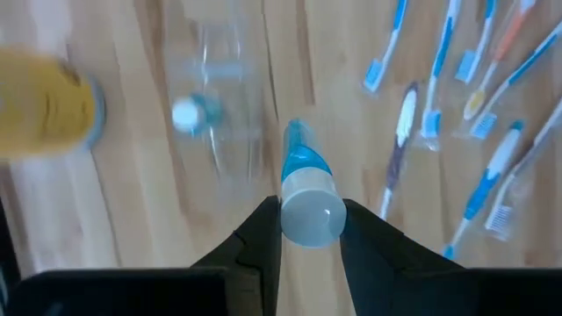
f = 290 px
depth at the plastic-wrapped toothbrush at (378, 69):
30.0 centimetres.
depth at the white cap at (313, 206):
8.8 centimetres.
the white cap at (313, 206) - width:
2.0 centimetres.
